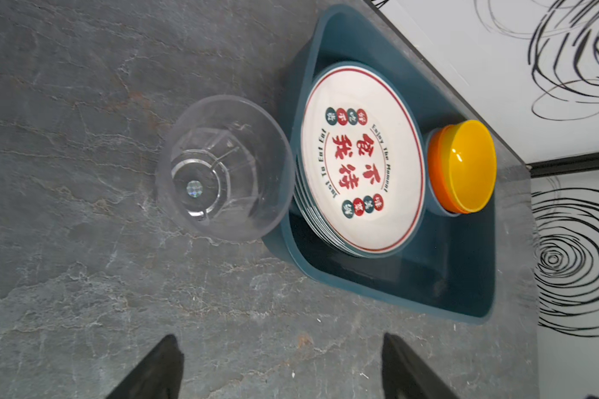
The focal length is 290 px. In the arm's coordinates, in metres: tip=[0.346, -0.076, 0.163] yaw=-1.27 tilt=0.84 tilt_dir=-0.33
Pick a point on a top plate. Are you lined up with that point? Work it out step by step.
Top plate: pixel (361, 147)
Spot straight below the gripper: (166, 285)
Error right in the image ≈ 0.197 m
Error up in the image ≈ 0.129 m
Image right, in the arm's axes = (cos(yaw), sin(yaw)) = (cos(-1.27), sin(-1.27)) = (0.296, -0.955)
Image up, in the arm's axes = (-sin(yaw), cos(yaw)) = (0.955, 0.296)
Move = error right × image right + error up × image up = 0.197 × (0.296, -0.955) + 0.129 × (0.955, 0.296) = (0.182, -0.150) m
Goal = tip + move = (0.346, -0.076) + (0.182, -0.150) = (0.528, -0.226) m
Length of the move = √(0.182² + (-0.150)²) = 0.236 m
Lined up (within 0.02 m)? 0.236 ≥ 0.02, so no
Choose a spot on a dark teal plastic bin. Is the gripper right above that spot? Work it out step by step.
Dark teal plastic bin: pixel (438, 277)
Spot straight below the gripper: (166, 285)
Error right in the image ≈ 0.375 m
Error up in the image ≈ -0.020 m, after correcting for the viewing angle (in raw pixels, the point is above the landing spot)
Image right, in the arm's axes = (cos(yaw), sin(yaw)) = (cos(-1.27), sin(-1.27)) = (0.296, -0.955)
Image up, in the arm's axes = (-sin(yaw), cos(yaw)) = (0.955, 0.296)
Move = error right × image right + error up × image up = 0.375 × (0.296, -0.955) + (-0.020) × (0.955, 0.296) = (0.092, -0.364) m
Goal = tip + move = (0.346, -0.076) + (0.092, -0.364) = (0.438, -0.440) m
Length of the move = √(0.092² + (-0.364)²) = 0.375 m
Lined up (within 0.02 m)? 0.375 ≥ 0.02, so no
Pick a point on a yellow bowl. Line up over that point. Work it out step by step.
Yellow bowl: pixel (467, 145)
Spot straight below the gripper: (166, 285)
Error right in the image ≈ 0.372 m
Error up in the image ≈ 0.152 m
Image right, in the arm's axes = (cos(yaw), sin(yaw)) = (cos(-1.27), sin(-1.27)) = (0.296, -0.955)
Image up, in the arm's axes = (-sin(yaw), cos(yaw)) = (0.955, 0.296)
Move = error right × image right + error up × image up = 0.372 × (0.296, -0.955) + 0.152 × (0.955, 0.296) = (0.255, -0.310) m
Goal = tip + move = (0.346, -0.076) + (0.255, -0.310) = (0.601, -0.386) m
Length of the move = √(0.255² + (-0.310)²) = 0.401 m
Lined up before the move (within 0.02 m)? 0.401 ≥ 0.02, so no
